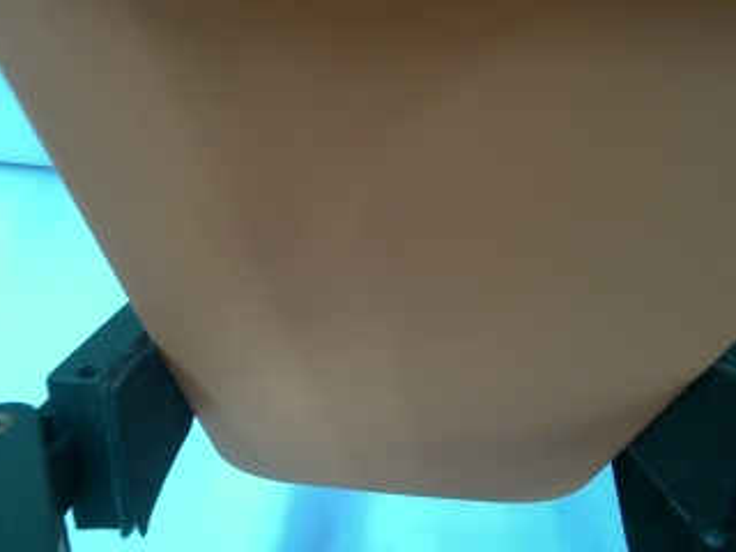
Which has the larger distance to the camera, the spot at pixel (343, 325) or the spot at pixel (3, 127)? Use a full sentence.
Checking the spot at pixel (343, 325) against the spot at pixel (3, 127), the farther from the camera turns out to be the spot at pixel (3, 127).
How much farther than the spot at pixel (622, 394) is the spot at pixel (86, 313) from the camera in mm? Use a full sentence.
The offset in depth of the spot at pixel (86, 313) relative to the spot at pixel (622, 394) is 126 mm.
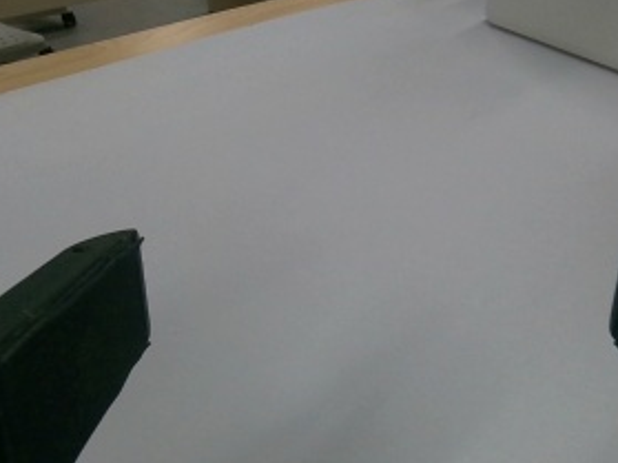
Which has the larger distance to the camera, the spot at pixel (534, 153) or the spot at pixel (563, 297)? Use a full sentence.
Checking the spot at pixel (534, 153) against the spot at pixel (563, 297), the farther from the camera turns out to be the spot at pixel (534, 153).
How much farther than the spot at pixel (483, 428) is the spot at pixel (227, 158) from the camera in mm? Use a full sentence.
The offset in depth of the spot at pixel (227, 158) relative to the spot at pixel (483, 428) is 115 mm.
